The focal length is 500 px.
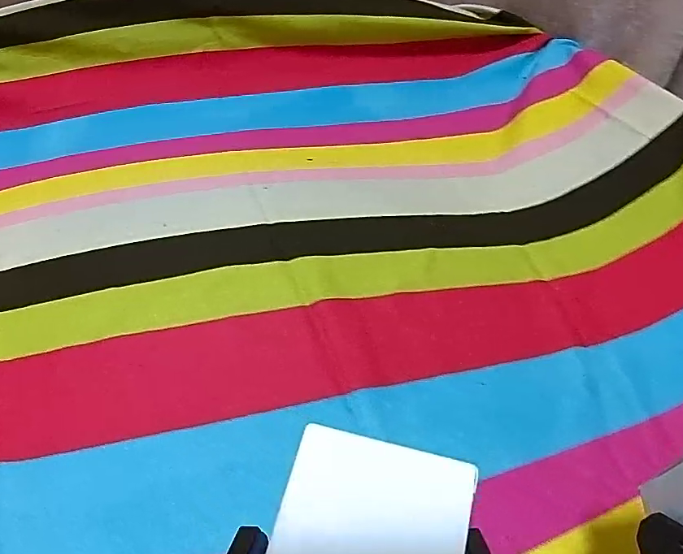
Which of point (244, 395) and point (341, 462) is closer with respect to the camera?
point (341, 462)

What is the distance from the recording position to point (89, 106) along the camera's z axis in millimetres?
466

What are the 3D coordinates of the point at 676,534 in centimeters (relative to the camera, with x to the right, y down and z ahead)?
(11.7, 8.1, 12.7)

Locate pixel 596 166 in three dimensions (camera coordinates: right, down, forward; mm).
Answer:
(242, -121, 437)

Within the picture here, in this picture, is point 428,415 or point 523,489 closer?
point 523,489

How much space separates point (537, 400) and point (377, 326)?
0.338 feet

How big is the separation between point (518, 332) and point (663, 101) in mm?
335

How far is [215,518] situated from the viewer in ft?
0.615

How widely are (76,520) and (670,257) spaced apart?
0.449 meters

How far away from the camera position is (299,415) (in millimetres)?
235

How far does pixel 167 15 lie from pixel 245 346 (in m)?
0.416

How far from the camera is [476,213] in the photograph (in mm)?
418

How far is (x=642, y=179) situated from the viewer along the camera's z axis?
40.4cm

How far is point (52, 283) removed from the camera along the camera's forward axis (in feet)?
0.929

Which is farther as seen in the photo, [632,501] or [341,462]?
[632,501]

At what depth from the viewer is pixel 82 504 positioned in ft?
0.594

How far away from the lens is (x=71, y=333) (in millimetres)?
254

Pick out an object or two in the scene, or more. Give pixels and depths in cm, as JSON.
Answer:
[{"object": "white box", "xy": [369, 537], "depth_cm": 8.9}]
